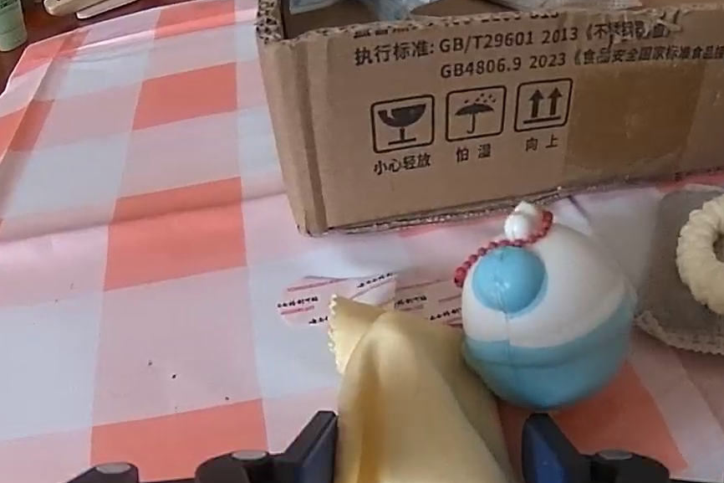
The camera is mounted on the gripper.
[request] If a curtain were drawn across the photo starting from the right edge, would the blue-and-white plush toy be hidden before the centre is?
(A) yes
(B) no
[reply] A
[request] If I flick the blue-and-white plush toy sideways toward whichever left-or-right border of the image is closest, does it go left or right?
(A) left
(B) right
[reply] B
